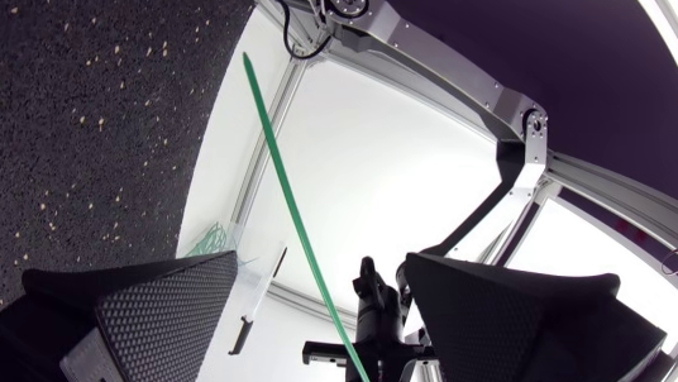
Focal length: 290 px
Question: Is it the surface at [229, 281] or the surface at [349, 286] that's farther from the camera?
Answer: Looks like the surface at [349, 286].

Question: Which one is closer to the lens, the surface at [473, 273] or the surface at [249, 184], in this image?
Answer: Pretty sure it's the surface at [473, 273].

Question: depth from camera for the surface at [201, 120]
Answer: Maybe 33.6 cm.

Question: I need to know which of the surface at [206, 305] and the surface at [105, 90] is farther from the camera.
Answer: The surface at [105, 90], by depth.

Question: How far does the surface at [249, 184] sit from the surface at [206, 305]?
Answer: The distance is about 70.7 cm.

